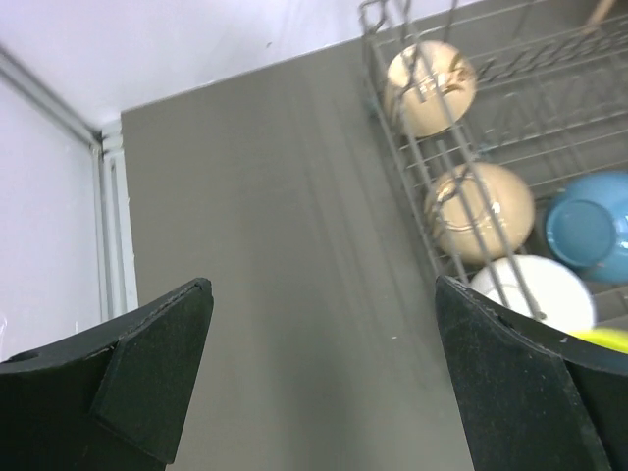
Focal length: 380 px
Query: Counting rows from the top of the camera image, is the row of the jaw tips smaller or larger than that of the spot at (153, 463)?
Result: Smaller.
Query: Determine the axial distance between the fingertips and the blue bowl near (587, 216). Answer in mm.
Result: 172 millimetres.
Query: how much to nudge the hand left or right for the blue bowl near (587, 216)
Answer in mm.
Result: 257 millimetres to the right.
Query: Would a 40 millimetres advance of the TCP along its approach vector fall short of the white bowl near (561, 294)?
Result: Yes.
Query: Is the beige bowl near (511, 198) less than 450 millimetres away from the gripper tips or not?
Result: Yes.
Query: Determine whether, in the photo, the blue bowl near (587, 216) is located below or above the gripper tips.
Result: Above.
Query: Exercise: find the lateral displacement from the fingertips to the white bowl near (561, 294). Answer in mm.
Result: 215 millimetres to the right.
